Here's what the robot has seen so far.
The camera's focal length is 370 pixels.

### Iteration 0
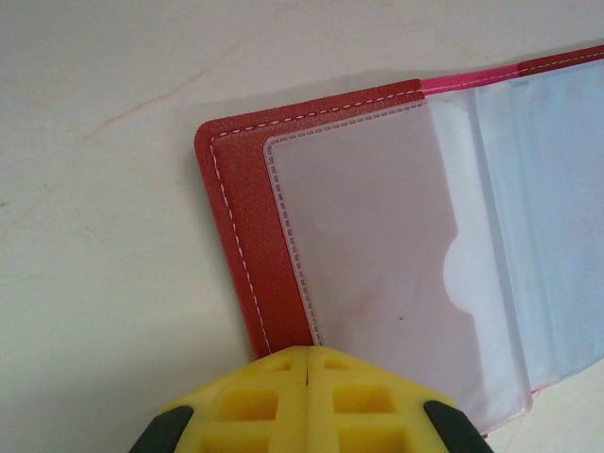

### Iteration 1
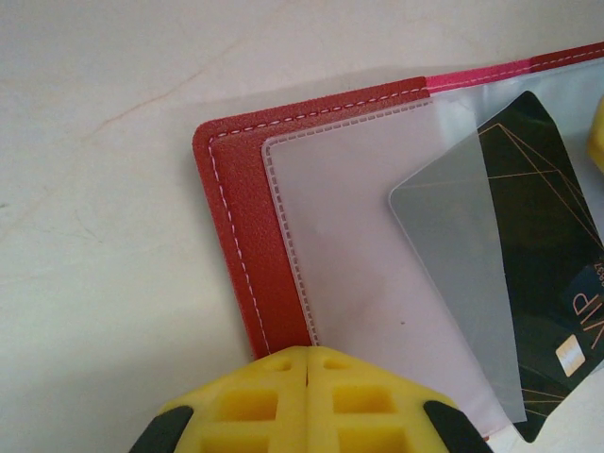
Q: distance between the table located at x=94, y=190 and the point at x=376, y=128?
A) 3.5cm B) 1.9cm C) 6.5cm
C
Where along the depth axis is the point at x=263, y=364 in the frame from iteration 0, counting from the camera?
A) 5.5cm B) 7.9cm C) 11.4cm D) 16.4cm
B
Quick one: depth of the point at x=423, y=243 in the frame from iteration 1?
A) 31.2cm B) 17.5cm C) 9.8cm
C
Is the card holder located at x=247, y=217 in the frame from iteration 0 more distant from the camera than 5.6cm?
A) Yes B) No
A
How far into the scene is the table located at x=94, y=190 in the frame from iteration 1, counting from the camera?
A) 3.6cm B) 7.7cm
B
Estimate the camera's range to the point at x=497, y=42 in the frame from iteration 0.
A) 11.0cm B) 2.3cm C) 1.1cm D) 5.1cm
A
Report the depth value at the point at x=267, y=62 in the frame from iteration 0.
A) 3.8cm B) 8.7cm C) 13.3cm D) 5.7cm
B
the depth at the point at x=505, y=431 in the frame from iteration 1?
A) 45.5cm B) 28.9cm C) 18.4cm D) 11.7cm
D
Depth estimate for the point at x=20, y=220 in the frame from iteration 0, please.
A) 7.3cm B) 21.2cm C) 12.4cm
A
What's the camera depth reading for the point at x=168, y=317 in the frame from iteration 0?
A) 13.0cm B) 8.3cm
B
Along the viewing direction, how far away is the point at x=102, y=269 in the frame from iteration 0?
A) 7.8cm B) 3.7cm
A
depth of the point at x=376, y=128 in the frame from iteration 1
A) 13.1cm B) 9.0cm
B
